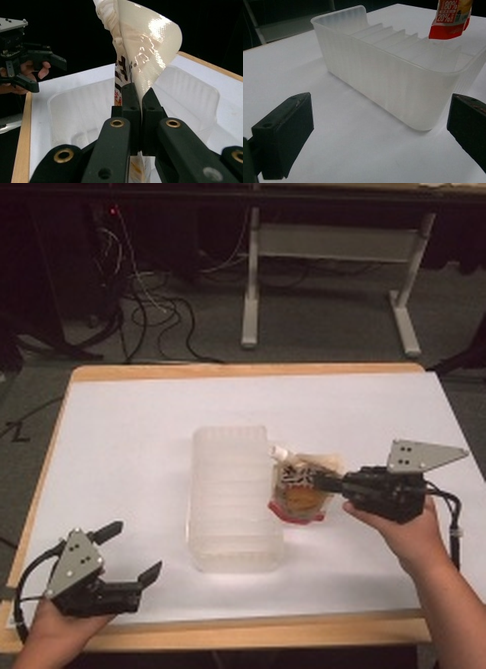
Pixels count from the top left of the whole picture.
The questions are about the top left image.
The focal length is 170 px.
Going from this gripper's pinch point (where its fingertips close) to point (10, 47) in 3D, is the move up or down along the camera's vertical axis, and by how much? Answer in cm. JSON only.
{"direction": "up", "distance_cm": 9.0}

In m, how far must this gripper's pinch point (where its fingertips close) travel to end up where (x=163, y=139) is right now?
0.048

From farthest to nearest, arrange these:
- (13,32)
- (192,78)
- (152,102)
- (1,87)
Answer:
1. (1,87)
2. (13,32)
3. (192,78)
4. (152,102)

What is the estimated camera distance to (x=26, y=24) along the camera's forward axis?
0.315 meters

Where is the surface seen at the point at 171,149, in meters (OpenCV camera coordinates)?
(0.018, 0.021, 0.060)

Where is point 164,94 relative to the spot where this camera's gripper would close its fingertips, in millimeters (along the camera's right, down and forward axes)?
(66, -1, 175)

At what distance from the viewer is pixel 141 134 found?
0.280 feet

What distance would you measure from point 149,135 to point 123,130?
0.021 meters

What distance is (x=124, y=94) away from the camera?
0.098 metres

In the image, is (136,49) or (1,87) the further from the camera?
(1,87)

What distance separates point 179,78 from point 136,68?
0.735 feet

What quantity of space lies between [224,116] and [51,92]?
0.412m

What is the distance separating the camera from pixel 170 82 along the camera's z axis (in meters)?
0.319

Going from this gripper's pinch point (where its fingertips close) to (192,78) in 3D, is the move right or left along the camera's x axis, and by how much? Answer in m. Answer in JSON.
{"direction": "right", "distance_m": 0.109}

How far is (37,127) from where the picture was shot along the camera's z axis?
337 millimetres

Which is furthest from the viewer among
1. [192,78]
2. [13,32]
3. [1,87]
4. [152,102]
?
[1,87]

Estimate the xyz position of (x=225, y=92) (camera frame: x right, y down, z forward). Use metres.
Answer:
(0.241, 0.003, 0.378)

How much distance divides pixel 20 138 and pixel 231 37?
141.6 centimetres

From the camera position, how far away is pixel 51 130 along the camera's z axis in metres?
0.203

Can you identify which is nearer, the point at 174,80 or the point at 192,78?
the point at 192,78

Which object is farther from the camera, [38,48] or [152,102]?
[38,48]

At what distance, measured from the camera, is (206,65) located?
51.4 cm

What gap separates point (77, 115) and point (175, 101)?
0.543ft

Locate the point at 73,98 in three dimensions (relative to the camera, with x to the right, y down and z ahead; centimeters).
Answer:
(-8.0, 1.2, 27.5)

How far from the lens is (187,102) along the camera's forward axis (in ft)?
0.939

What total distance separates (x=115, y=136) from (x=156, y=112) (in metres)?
0.026

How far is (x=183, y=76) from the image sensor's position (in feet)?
0.955
